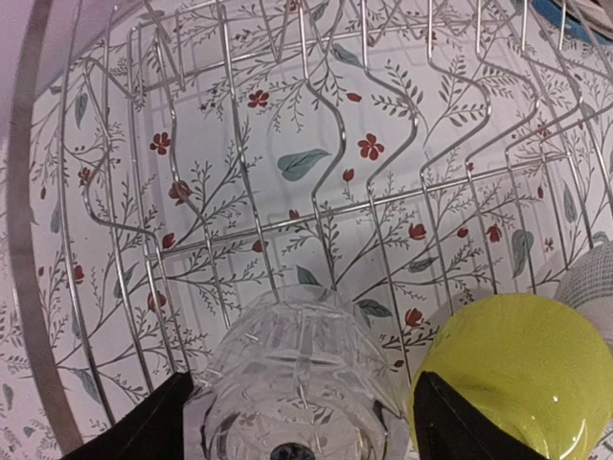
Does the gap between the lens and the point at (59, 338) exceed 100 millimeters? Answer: yes
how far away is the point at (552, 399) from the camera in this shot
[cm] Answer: 8.4
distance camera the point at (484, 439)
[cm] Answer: 5.4
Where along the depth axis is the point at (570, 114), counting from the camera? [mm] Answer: 196
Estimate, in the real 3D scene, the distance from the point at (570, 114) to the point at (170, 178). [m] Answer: 0.314
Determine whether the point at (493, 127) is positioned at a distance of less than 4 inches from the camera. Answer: no
